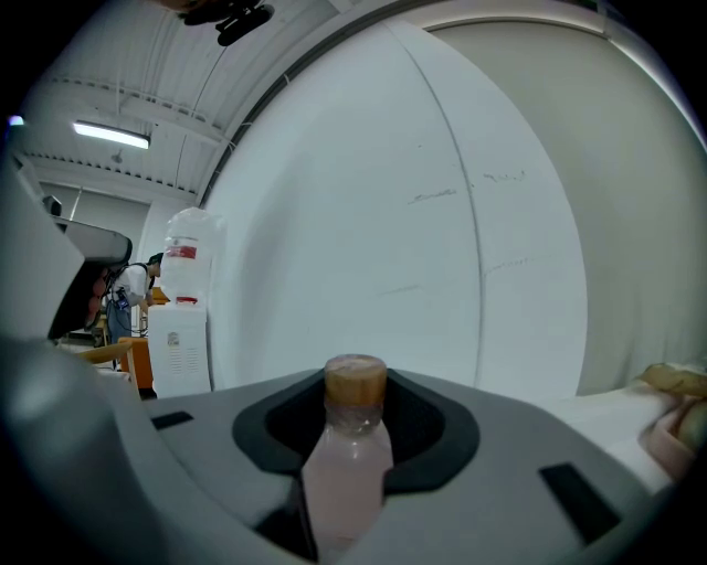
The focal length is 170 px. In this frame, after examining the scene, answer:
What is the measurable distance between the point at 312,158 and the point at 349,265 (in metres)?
0.271

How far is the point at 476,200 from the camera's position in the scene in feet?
0.421

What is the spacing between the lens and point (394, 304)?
0.166m

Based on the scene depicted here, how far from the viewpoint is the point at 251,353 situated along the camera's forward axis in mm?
350

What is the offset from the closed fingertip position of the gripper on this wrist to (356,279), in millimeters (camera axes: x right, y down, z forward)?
(8, -55, 91)

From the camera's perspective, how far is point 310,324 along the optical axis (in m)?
0.234

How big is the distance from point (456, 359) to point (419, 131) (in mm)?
269

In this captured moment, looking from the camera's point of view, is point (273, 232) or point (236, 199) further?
point (236, 199)

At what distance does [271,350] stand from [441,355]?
11.75 inches

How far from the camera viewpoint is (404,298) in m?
0.161

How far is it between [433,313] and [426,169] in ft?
0.519

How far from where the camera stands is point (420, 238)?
0.158 m

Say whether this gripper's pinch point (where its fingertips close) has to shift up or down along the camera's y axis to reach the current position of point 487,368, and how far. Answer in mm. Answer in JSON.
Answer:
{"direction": "down", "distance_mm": 20}

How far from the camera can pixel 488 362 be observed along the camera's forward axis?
110mm

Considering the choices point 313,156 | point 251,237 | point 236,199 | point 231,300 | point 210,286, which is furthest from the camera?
point 210,286

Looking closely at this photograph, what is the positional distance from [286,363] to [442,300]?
0.866 feet

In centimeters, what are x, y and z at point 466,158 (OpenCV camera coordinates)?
(11.9, -13.1, 13.4)

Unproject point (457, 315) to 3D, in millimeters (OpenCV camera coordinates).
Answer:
(90, 29, 131)

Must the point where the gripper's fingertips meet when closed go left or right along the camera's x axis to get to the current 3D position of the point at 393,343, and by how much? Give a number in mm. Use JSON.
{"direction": "right", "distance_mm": 46}

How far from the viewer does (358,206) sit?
0.209 m

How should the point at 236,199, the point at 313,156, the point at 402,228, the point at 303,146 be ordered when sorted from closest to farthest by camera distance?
the point at 402,228 < the point at 313,156 < the point at 303,146 < the point at 236,199

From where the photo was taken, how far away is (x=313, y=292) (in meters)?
0.238

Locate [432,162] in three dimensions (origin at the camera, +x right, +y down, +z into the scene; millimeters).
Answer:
(88, -135, 156)

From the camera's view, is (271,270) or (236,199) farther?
(236,199)

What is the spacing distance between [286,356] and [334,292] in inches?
6.08

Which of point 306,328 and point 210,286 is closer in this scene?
point 306,328

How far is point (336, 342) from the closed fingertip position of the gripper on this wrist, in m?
0.102
